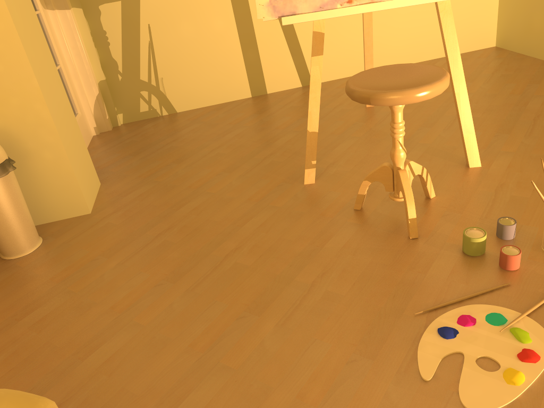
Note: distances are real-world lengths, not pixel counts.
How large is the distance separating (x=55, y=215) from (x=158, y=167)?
63 centimetres

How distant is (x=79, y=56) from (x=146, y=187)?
1.31 meters

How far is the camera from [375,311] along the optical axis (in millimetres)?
1431

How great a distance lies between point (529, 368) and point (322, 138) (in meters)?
1.74

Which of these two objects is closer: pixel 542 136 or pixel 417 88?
pixel 417 88

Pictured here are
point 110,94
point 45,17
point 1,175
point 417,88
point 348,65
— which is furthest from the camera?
point 348,65

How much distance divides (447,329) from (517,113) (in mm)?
1718

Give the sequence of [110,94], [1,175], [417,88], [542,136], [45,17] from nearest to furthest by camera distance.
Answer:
[417,88] → [1,175] → [542,136] → [45,17] → [110,94]

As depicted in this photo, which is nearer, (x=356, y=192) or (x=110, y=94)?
(x=356, y=192)

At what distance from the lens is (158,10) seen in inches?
127

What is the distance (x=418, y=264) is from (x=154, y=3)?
259cm

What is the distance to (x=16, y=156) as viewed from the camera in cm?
213

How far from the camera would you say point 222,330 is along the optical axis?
4.81 ft

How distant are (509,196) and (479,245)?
43cm

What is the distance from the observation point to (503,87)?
2919mm

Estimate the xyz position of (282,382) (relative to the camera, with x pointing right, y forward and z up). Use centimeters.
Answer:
(3, 126, -48)

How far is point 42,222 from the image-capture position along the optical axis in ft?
7.54

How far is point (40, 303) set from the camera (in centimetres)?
174

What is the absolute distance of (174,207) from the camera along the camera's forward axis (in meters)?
2.23

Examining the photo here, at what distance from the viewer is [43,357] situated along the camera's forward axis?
58.6 inches

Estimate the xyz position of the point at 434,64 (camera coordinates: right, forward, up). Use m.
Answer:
(1.24, 3.61, 1.07)

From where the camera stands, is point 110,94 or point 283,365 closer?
point 283,365

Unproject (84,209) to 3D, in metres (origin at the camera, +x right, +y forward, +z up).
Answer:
(-0.91, 2.30, -0.02)
